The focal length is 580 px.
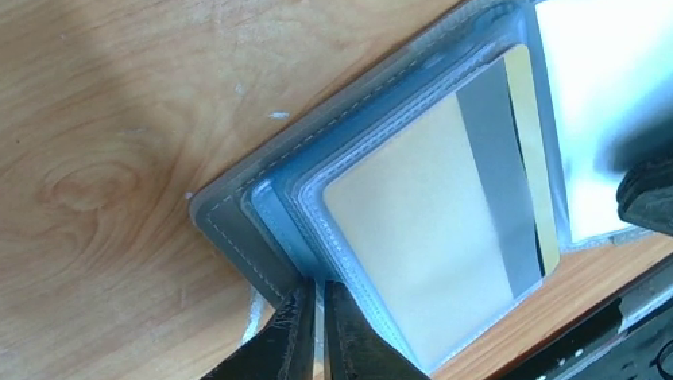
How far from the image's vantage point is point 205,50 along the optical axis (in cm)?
10.6

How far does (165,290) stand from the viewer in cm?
13.0

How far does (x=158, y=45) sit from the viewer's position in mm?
101

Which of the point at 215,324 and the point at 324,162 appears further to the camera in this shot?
the point at 215,324

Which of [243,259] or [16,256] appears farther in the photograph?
[243,259]

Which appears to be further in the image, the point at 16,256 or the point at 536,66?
the point at 536,66

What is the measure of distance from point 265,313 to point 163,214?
0.145 ft

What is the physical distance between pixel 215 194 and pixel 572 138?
3.57 inches

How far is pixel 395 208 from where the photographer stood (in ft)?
0.44

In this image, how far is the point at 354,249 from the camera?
13.4cm

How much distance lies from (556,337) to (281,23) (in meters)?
0.21

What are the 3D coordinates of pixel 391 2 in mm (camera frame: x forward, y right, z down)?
(120, 11, -38)

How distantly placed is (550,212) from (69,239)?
12.4cm

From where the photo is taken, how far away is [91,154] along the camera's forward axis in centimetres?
10.5

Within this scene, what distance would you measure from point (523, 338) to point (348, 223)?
0.458 feet

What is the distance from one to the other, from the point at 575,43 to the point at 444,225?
0.167 feet

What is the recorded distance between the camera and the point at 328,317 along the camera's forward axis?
0.12 metres

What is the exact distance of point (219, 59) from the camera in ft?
0.35

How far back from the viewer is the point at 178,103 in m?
0.11

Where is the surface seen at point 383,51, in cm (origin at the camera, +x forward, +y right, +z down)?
(12.5, 1.0, -2.9)

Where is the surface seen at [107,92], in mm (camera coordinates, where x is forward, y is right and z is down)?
(101, -40, -17)
